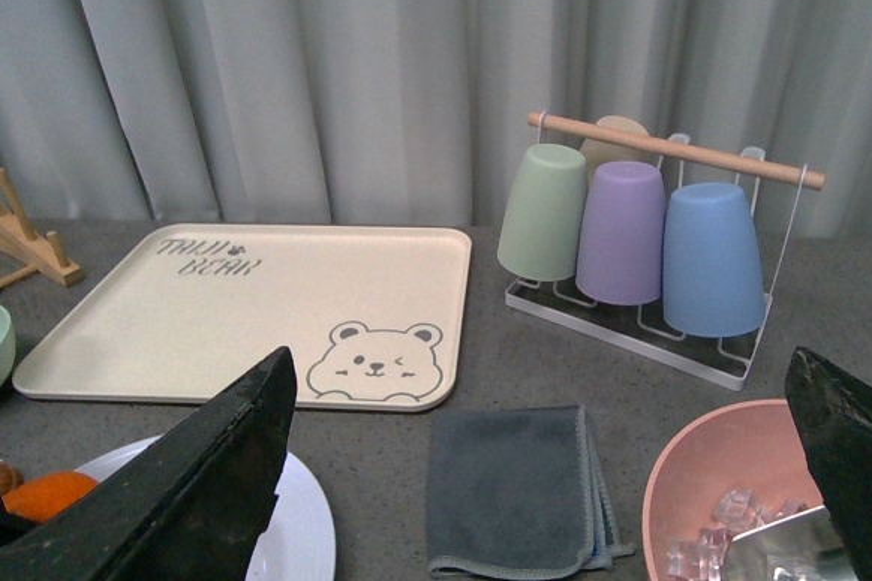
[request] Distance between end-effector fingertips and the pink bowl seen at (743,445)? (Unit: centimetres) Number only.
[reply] 31.7
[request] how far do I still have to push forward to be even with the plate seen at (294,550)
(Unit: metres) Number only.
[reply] 0.137
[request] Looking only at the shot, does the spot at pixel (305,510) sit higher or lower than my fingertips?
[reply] lower
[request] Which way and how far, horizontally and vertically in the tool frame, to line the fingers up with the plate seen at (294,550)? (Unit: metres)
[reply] 0.121 left; 0.279 down
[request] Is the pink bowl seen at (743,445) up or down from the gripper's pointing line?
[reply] down
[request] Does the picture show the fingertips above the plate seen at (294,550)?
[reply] yes
